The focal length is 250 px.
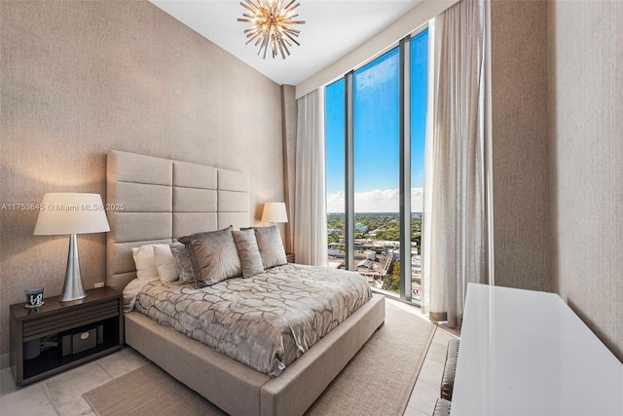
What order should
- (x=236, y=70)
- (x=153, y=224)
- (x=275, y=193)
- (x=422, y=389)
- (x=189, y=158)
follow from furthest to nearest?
(x=275, y=193), (x=236, y=70), (x=189, y=158), (x=153, y=224), (x=422, y=389)

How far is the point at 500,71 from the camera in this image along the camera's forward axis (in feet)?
4.99

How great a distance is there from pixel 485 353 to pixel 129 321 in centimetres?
246

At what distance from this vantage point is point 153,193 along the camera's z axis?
2.57 m

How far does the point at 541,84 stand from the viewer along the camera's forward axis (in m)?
1.42

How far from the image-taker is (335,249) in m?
4.07

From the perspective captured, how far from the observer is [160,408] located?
1518 mm

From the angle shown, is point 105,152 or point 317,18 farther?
point 317,18

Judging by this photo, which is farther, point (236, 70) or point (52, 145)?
point (236, 70)

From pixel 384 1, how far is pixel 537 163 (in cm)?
233

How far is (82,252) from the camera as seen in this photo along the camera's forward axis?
7.27 feet

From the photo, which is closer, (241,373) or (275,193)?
(241,373)

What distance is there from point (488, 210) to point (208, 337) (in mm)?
2498

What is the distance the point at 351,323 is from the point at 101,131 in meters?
2.80

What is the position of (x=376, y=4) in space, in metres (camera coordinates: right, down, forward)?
(0.69, -2.18, 2.71)

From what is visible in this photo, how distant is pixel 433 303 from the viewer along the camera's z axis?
263 centimetres

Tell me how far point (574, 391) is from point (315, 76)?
437 centimetres

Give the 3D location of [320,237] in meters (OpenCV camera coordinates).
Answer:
(0.15, 0.47, 4.09)

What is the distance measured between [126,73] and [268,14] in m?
1.54

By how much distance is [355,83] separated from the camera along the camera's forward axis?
3814 millimetres

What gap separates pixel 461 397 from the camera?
513mm

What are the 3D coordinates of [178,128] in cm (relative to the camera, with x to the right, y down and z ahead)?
(-155, -93, 296)

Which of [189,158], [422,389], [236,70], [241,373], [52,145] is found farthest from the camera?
[236,70]
